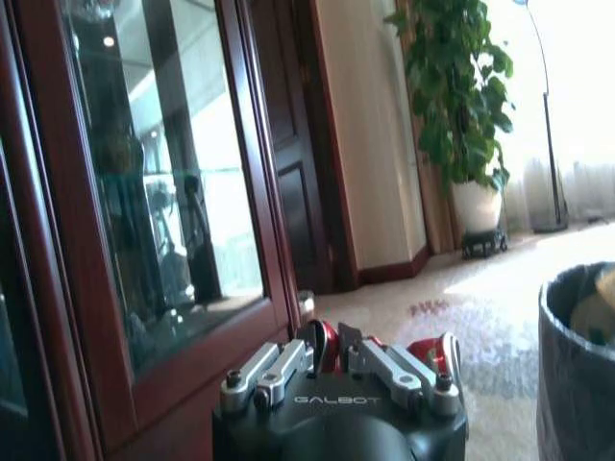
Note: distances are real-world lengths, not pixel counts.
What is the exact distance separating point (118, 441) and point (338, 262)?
193.6 cm

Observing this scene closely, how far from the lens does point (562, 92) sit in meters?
2.40

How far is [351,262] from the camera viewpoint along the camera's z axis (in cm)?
230.6

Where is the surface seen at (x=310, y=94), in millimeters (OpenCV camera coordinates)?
(-2, -779, 2326)

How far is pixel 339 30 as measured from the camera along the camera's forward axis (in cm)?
225.9

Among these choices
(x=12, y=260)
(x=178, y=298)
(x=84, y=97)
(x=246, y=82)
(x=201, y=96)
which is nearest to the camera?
(x=12, y=260)

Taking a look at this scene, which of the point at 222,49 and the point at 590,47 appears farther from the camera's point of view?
the point at 590,47

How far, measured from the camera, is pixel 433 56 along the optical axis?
2.10 metres

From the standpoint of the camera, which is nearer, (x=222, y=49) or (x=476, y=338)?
(x=222, y=49)

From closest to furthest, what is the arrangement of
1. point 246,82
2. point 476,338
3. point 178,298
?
point 178,298 → point 246,82 → point 476,338

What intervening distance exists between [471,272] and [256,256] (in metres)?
1.61

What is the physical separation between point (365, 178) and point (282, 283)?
1.57 m

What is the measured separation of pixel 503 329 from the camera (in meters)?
1.17

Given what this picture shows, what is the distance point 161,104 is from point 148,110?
0.119 feet

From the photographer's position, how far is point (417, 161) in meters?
2.64

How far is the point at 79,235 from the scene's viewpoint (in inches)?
18.68

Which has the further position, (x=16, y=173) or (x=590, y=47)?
(x=590, y=47)

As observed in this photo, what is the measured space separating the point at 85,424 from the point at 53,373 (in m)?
0.07

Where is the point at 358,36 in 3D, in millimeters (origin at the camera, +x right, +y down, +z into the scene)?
(339, -1047, 2206)

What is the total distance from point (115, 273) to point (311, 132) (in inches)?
75.63

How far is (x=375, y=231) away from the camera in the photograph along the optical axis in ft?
7.48

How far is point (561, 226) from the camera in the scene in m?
2.35

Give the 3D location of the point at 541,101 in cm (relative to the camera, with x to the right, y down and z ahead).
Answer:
(181.0, -77.9, 242.6)
